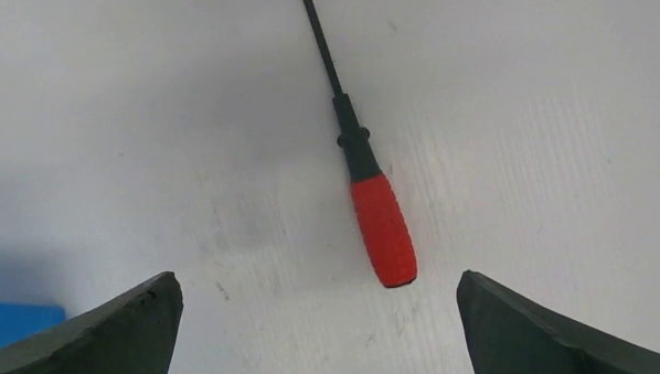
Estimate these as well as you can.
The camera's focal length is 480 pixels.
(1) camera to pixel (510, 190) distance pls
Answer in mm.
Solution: ~256 millimeters
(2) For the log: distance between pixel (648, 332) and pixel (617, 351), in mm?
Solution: ~233 millimeters
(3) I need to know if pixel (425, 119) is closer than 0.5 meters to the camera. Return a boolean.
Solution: True
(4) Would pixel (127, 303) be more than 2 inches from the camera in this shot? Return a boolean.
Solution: True
